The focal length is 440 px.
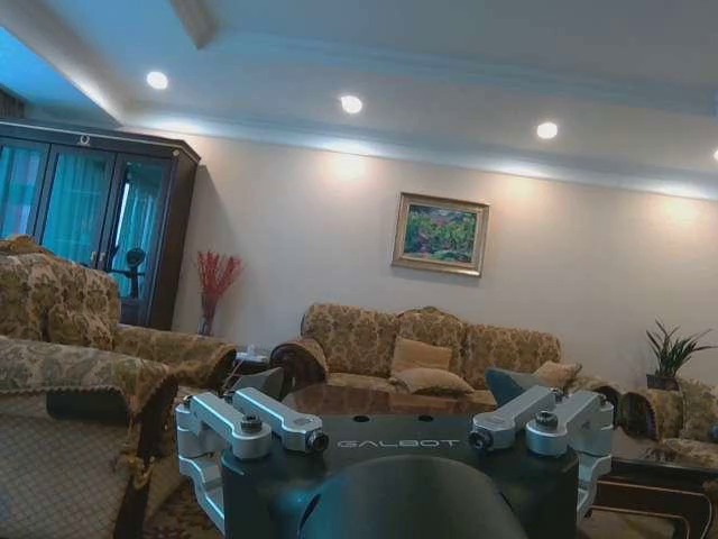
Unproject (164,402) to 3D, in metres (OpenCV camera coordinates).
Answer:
(-0.716, 0.451, 1.585)

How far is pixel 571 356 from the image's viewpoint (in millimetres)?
3813

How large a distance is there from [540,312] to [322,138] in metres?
2.45

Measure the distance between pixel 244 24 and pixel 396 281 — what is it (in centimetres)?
222.5

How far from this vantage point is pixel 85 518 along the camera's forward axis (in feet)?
4.64

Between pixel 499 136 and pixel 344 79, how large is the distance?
4.739ft

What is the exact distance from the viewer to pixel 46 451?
145.0cm

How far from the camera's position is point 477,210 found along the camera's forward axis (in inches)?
153.51

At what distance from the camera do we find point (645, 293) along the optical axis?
3.89 meters

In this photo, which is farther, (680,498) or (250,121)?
(250,121)

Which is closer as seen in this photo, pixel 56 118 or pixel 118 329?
pixel 118 329

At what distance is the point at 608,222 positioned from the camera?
394.5cm

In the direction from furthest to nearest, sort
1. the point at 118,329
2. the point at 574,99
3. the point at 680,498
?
1. the point at 574,99
2. the point at 118,329
3. the point at 680,498

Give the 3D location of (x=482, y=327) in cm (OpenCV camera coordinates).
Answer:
(96.7, 40.3, 357.4)

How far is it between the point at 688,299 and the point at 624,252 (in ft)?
2.27

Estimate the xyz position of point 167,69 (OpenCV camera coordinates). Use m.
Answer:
(-1.464, -1.561, 3.279)

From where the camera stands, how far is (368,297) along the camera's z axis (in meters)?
3.83

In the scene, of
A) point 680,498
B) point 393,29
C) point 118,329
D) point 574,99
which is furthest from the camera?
point 574,99

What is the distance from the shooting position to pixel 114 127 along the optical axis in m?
3.95

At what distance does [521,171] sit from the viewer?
3969mm

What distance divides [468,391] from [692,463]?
1.32 m

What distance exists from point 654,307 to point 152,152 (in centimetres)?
442.4

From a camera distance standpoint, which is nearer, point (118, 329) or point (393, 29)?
point (118, 329)
